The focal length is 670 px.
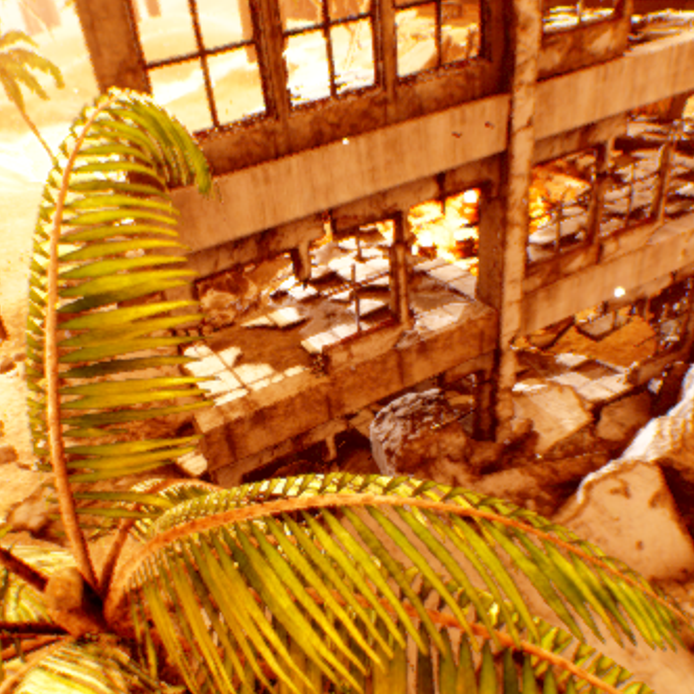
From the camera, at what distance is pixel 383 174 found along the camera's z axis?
8296 millimetres

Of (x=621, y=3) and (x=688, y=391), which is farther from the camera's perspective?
(x=688, y=391)

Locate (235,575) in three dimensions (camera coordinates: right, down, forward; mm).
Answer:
(-402, 821, 2289)

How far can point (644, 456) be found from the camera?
1117cm

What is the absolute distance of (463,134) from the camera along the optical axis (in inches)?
342

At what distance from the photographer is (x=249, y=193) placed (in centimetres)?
747

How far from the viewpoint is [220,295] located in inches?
680

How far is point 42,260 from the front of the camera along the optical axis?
126 inches

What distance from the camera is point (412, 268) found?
470 inches

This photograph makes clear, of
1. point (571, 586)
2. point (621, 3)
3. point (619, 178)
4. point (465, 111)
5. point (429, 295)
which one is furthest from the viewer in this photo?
point (619, 178)

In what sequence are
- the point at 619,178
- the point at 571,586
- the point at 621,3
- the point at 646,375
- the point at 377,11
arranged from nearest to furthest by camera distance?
the point at 571,586 < the point at 377,11 < the point at 621,3 < the point at 646,375 < the point at 619,178

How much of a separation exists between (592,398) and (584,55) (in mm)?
6338

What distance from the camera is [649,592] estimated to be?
2.15m

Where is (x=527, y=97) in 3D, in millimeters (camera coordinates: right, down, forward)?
(2200, -3046, 8878)

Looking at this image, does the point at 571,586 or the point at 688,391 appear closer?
the point at 571,586

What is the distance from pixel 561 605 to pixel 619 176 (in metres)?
14.2

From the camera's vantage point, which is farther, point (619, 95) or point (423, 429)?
point (423, 429)

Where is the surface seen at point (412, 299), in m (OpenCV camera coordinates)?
(1.02, -0.71, 11.07)

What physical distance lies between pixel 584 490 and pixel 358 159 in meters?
6.36

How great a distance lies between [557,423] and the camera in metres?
12.5

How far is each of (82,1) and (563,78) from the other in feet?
19.6

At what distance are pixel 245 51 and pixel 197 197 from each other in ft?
213

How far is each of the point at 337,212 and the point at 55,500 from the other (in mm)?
5831
